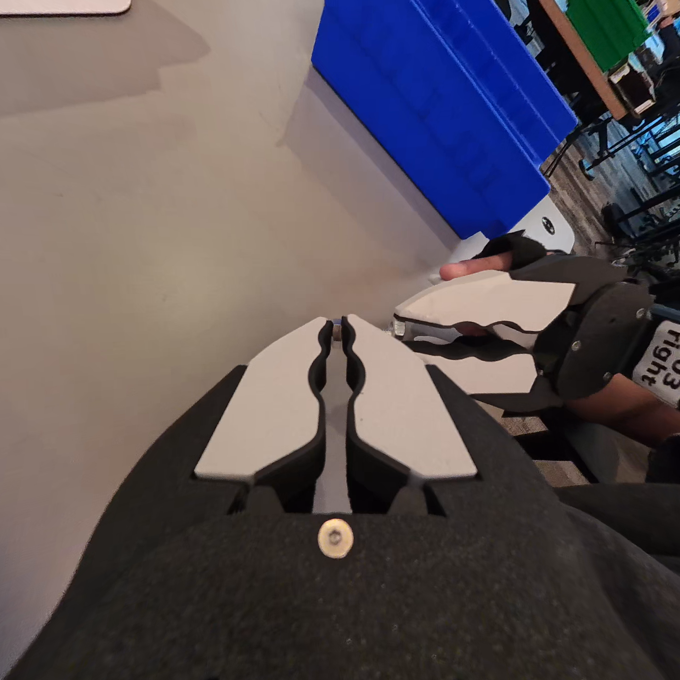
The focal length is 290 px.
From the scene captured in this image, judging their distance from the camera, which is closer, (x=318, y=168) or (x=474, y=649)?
(x=474, y=649)

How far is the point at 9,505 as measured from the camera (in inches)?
5.13

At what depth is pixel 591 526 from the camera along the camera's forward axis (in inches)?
9.66

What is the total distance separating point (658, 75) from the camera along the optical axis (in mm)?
1434

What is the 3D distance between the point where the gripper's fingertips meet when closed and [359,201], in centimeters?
20.1

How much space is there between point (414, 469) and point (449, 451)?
0.033ft

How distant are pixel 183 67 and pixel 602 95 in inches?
62.40

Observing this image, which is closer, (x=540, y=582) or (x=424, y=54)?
(x=540, y=582)

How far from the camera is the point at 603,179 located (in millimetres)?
3223

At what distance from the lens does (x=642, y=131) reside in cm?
277.7

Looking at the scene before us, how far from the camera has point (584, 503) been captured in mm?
286

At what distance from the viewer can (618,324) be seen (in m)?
0.160

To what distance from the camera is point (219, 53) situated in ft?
0.851

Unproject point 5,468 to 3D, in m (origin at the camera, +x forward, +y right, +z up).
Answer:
(0.133, -0.156, -0.060)

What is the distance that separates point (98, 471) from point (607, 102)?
178.5 cm

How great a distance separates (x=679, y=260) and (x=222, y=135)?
4.038 metres

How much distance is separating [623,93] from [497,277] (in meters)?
1.677

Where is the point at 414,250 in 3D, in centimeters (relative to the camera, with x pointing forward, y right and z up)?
(31.0, 8.2, 9.7)

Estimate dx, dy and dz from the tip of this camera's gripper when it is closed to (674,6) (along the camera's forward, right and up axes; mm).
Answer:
(1239, 1620, 1605)

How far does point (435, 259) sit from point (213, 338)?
0.820 ft

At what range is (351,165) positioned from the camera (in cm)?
30.1

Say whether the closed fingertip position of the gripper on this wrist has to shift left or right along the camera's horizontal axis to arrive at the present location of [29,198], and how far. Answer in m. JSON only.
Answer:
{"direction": "left", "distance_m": 0.179}

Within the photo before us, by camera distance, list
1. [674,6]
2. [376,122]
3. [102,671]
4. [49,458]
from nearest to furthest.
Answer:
[102,671] < [49,458] < [376,122] < [674,6]

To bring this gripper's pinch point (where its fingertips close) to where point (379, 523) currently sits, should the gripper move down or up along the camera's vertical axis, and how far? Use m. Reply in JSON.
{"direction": "down", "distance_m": 0.042}

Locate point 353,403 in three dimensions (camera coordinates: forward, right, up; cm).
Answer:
(8.1, 0.4, -1.8)

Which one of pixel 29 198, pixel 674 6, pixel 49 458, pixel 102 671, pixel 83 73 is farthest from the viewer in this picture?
pixel 674 6

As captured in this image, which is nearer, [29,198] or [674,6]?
[29,198]
